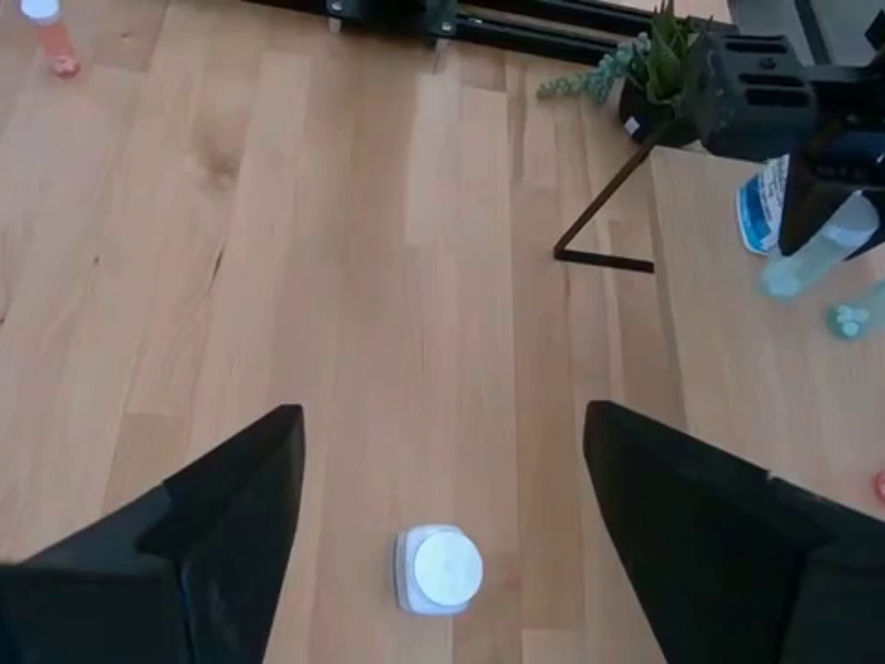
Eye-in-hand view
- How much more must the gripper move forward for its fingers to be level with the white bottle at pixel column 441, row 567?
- about 16.1 cm
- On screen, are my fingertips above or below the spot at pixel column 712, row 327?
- below
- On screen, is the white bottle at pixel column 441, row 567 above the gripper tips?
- no
